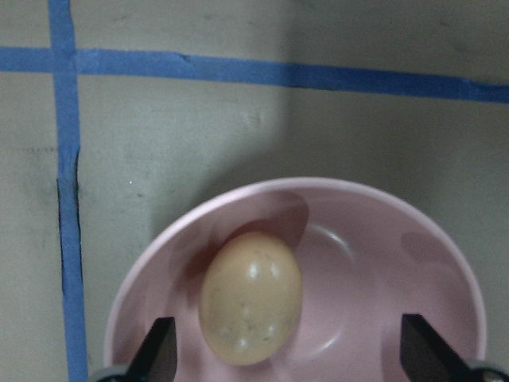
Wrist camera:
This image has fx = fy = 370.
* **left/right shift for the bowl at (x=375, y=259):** 4.0cm to the right.
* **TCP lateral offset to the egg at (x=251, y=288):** 1.4cm to the left.
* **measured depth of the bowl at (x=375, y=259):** 16.2cm.
